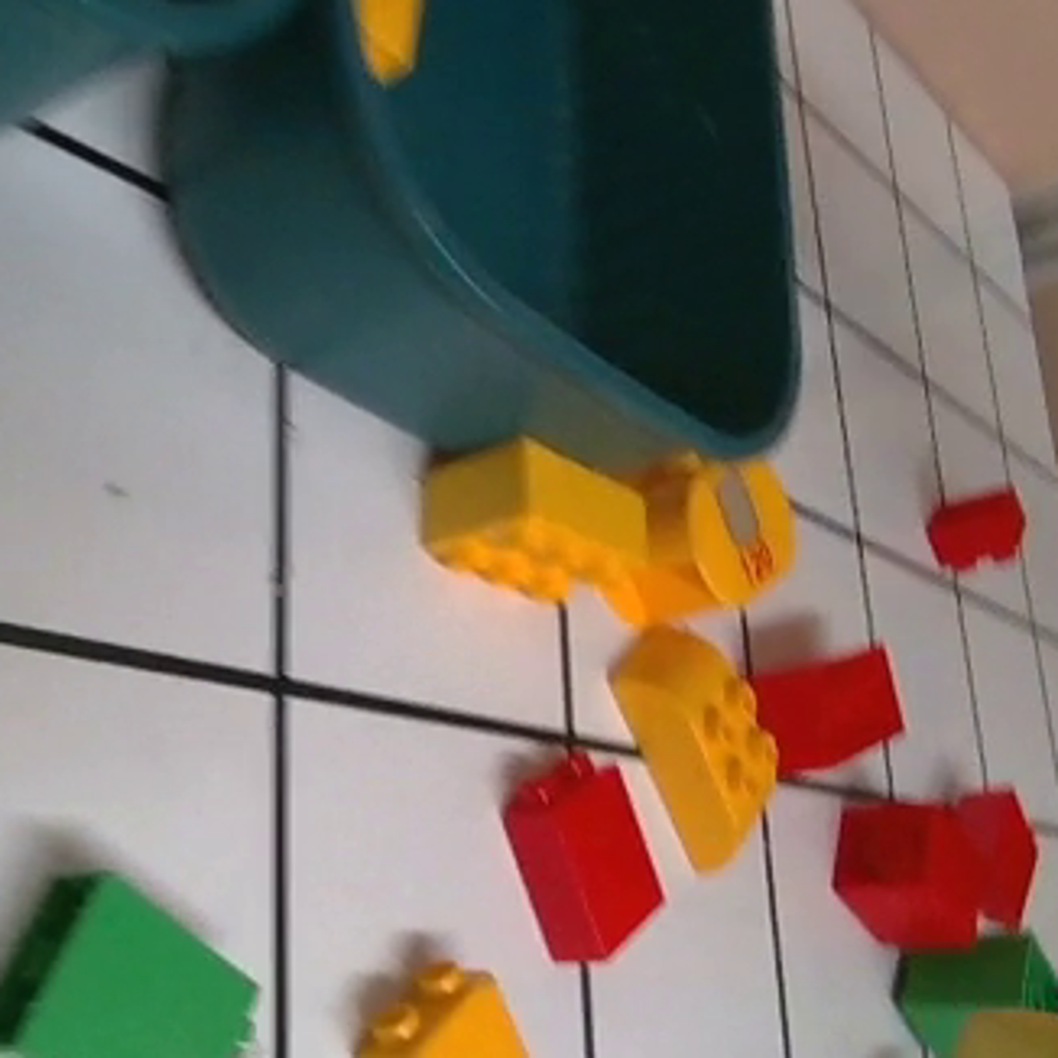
(1) Would the green brick at 121,1014 be left of centre in a horizontally flipped copy of this image?
Solution: no
(2) Which way does the green brick at 121,1014 slide in the picture if it's pulled away from the red brick at 579,858, left or right?
Solution: left
(3) With view-space z negative in front of the camera, would the red brick at 579,858 or the green brick at 121,1014 have a z of smaller magnitude? Answer the green brick at 121,1014 or the red brick at 579,858.
Solution: the green brick
(4) Flicking between left and right images of a stereo camera here, which would appear to jump more: the green brick at 121,1014 or the red brick at 579,858?
Solution: the green brick
